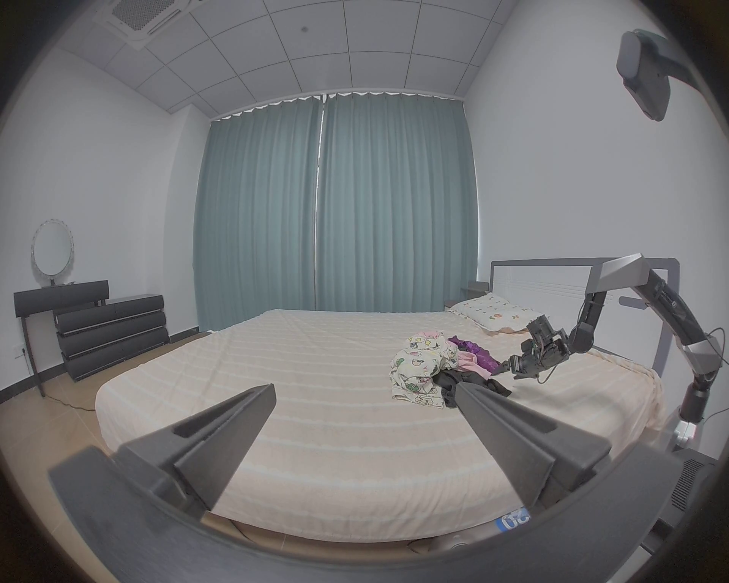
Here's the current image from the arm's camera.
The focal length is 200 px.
The point at column 202, row 273 appears at a camera distance of 2.02 metres.
Relative to the camera, the point at column 483, row 233 sits at a depth of 1.76 metres.
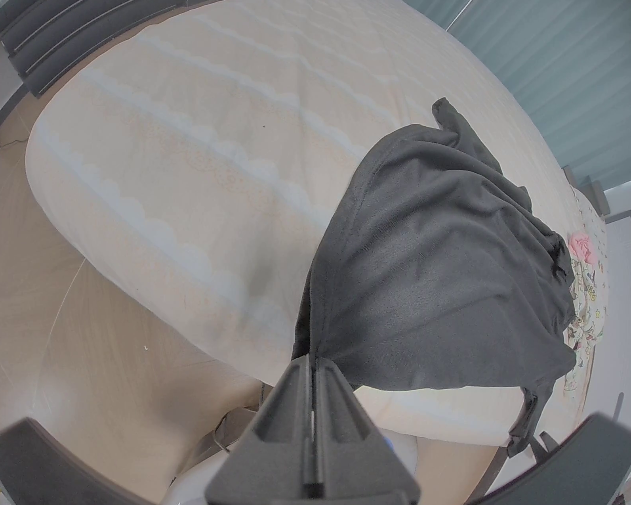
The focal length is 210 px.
The point at column 358, row 201 appears at a camera distance of 0.14 metres.
Relative to the camera, the point at column 450, row 277 sits at a depth of 0.16 metres.
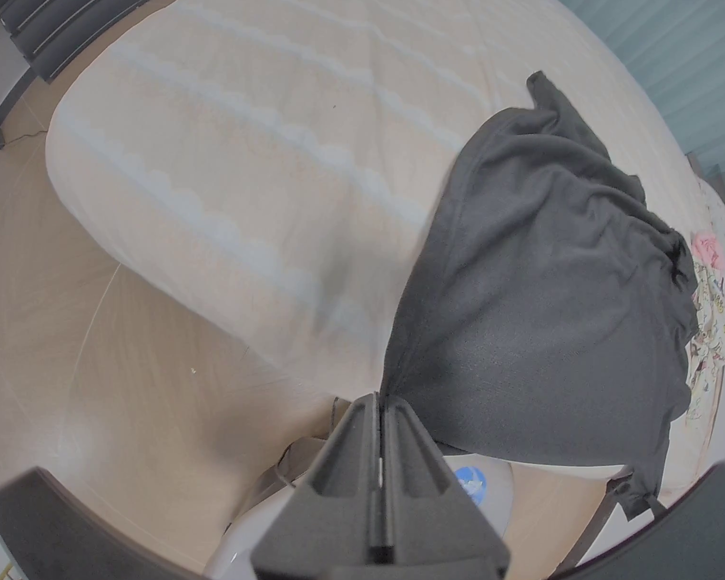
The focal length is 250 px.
The point at column 575, row 117 appears at a camera distance of 0.18 metres.
Relative to the camera, the point at column 380, row 201 sits at a depth of 0.15 metres.
